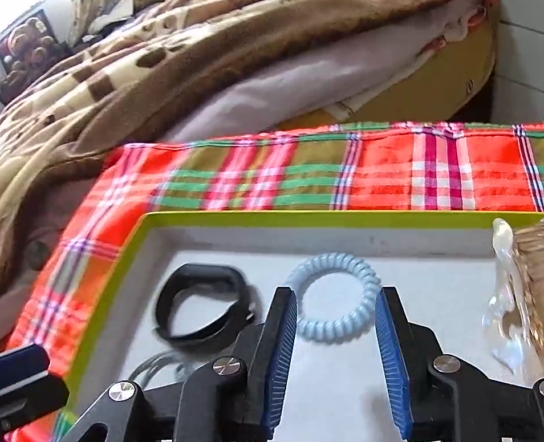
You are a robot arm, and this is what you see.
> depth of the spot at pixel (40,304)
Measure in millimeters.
Roughly 267mm.
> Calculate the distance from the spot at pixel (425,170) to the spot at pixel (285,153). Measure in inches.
Roughly 5in.
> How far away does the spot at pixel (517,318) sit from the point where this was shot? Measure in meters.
Roughly 0.13m.
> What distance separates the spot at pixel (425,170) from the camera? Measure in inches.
Roughly 9in.
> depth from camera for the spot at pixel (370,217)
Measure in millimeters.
Roughly 183mm.
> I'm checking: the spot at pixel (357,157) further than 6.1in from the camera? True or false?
True.
